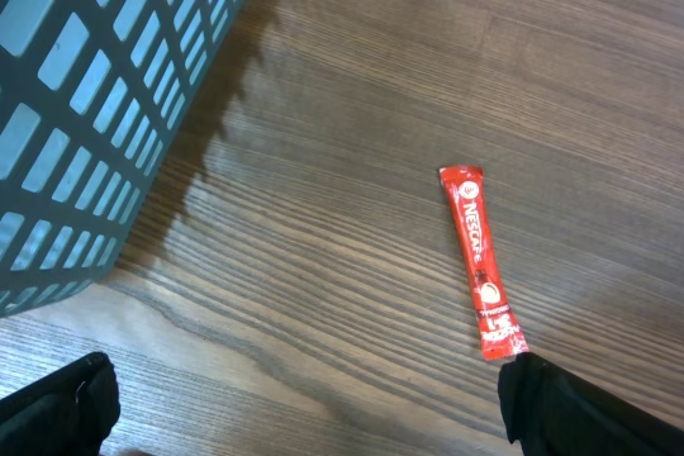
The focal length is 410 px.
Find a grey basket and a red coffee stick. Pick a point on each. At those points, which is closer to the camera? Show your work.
Grey basket: at (53, 81), depth ~ 14.9 cm
Red coffee stick: at (504, 342), depth ~ 31.5 cm
Compare the depths: 14.9 < 31.5
Answer: grey basket
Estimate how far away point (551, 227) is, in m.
0.34
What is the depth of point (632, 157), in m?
0.35
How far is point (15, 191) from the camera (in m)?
0.16
